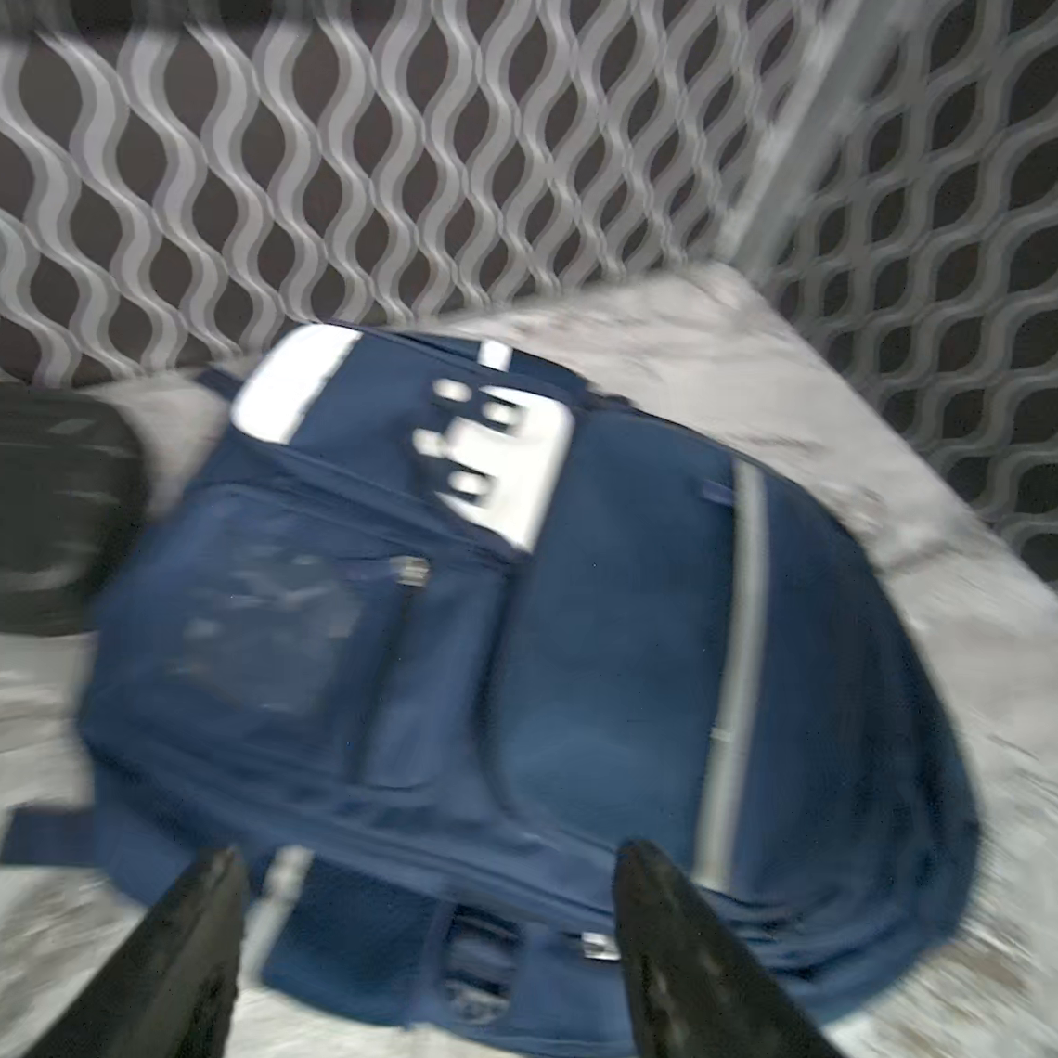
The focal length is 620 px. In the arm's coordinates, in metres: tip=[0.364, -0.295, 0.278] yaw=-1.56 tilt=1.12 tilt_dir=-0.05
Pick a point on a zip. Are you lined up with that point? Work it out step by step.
Zip: at (409, 566)
Going straight down, the gripper lands at: (379, 983)
Gap right in the image ≈ 0.004 m
Gap up in the image ≈ 0.166 m
Image right, in the arm's axes = (cos(yaw), sin(yaw)) = (cos(-1.56), sin(-1.56)) = (0.011, -1.000)
Image up, in the arm's axes = (-sin(yaw), cos(yaw)) = (1.000, 0.011)
Move = gap right · image right + gap up · image up = 0.004 · (0.011, -1.000) + 0.166 · (1.000, 0.011) = (0.166, -0.002) m
Goal = tip + move = (0.364, -0.295) + (0.166, -0.002) = (0.530, -0.297) m
Length of the move = √(0.166² + (-0.002)²) = 0.166 m
Lined up (within 0.02 m)? 0.166 ≥ 0.02, so no
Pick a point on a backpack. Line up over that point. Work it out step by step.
Backpack: at (490, 632)
Going straight down, the gripper lands at: (379, 983)
Gap right in the image ≈ 0.044 m
Gap up in the image ≈ 0.132 m
Image right, in the arm's axes = (cos(yaw), sin(yaw)) = (cos(-1.56), sin(-1.56)) = (0.011, -1.000)
Image up, in the arm's axes = (-sin(yaw), cos(yaw)) = (1.000, 0.011)
Move = gap right · image right + gap up · image up = 0.044 · (0.011, -1.000) + 0.132 · (1.000, 0.011) = (0.132, -0.043) m
Goal = tip + move = (0.364, -0.295) + (0.132, -0.043) = (0.496, -0.338) m
Length of the move = √(0.132² + (-0.043)²) = 0.139 m
Lined up already (within 0.02 m)? 0.139 ≥ 0.02, so no
